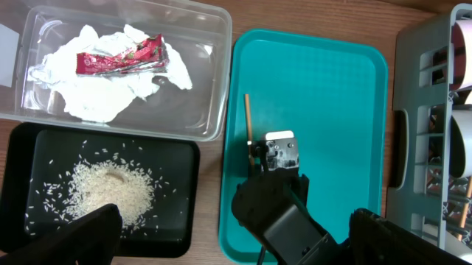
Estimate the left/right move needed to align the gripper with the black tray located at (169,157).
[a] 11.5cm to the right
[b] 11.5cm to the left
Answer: b
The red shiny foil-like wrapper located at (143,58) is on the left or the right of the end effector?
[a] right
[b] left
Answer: b
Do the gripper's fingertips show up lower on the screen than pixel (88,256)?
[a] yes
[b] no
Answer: b
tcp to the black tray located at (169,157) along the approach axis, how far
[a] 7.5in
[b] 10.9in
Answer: b
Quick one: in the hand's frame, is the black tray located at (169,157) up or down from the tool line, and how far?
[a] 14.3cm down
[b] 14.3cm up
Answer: a
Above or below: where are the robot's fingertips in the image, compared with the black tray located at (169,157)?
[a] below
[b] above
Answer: a
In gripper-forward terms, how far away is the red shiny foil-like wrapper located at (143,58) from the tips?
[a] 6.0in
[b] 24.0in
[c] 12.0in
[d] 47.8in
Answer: c
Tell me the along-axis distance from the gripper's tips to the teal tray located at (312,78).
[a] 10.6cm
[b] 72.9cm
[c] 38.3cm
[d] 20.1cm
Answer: c
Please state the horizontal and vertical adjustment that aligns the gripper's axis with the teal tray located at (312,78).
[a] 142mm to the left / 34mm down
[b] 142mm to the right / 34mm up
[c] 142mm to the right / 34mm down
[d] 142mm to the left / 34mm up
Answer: c
